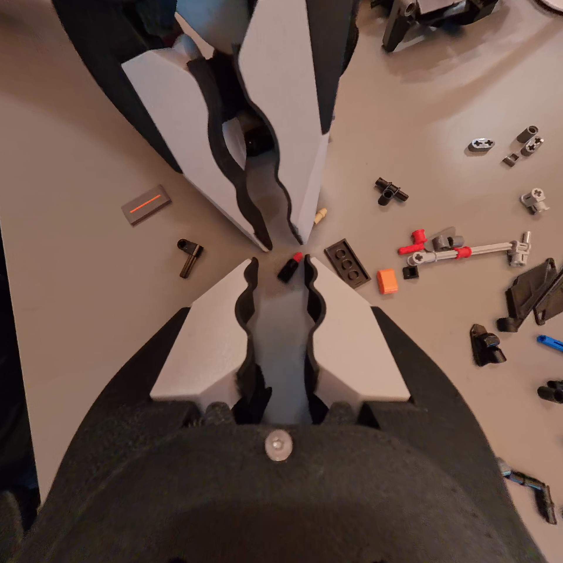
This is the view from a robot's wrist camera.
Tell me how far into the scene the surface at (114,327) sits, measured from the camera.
Roughly 0.152 meters
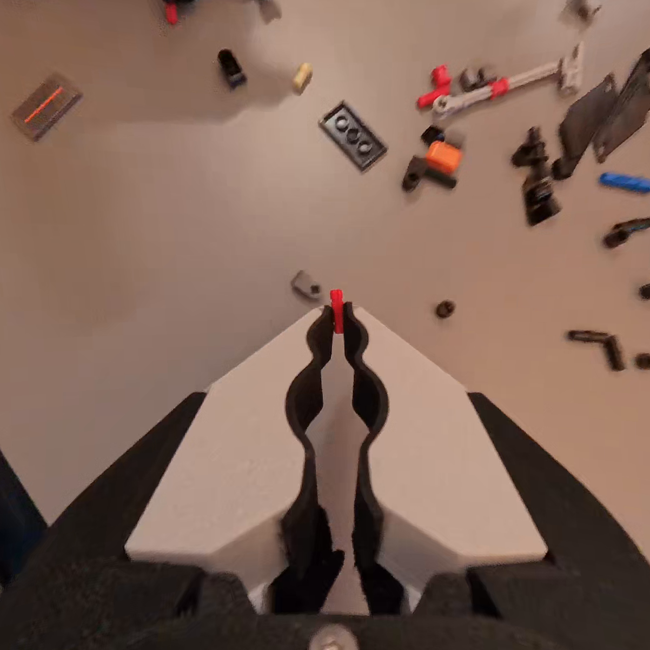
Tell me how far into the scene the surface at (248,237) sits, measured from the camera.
Roughly 0.209 meters
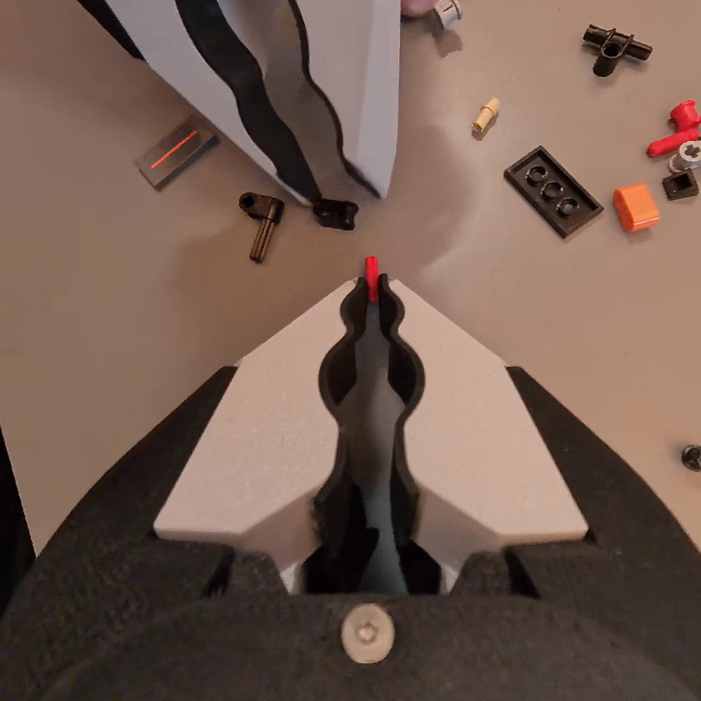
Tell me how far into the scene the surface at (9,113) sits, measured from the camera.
Roughly 0.205 meters
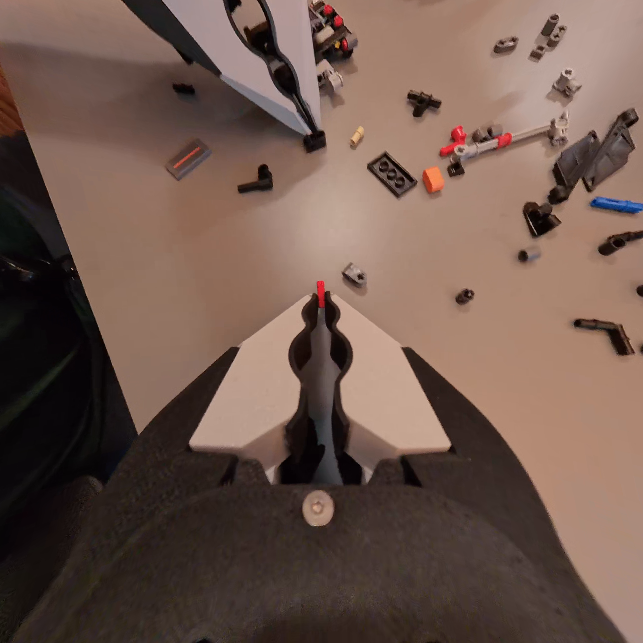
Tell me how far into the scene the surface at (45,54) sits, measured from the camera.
Roughly 0.241 meters
